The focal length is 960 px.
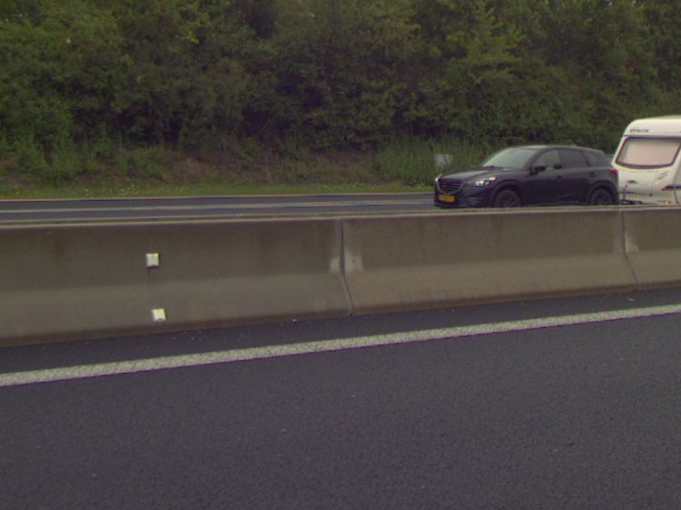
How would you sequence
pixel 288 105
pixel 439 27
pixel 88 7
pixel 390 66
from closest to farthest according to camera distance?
pixel 88 7 → pixel 288 105 → pixel 390 66 → pixel 439 27

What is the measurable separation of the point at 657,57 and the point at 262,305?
5118 cm

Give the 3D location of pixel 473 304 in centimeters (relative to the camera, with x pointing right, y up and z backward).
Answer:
(121, -42, -888)

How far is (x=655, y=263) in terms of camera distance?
10.5m

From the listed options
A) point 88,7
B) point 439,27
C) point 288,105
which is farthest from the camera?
point 439,27

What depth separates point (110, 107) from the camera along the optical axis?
33023mm

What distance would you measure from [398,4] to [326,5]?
3.61m

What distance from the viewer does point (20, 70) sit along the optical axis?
30960 mm

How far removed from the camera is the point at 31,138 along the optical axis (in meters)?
30.9

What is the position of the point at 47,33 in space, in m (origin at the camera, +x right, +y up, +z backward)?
(-10.13, 7.33, -32.59)

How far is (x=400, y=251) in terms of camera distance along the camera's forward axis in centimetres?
891

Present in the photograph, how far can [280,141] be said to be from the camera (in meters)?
37.0

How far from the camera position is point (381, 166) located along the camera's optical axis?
38001mm

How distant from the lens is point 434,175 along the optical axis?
39074 mm

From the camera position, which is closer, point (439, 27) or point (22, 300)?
point (22, 300)

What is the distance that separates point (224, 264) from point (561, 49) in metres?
47.2

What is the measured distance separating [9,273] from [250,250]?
1978 mm

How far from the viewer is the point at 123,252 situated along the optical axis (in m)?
7.51

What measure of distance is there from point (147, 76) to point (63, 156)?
4.14 m

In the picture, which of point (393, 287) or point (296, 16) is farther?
point (296, 16)

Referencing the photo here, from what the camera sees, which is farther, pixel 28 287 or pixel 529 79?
pixel 529 79

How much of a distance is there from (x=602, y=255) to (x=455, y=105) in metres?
33.2

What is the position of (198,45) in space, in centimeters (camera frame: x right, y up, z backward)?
(-548, 775, -3652)
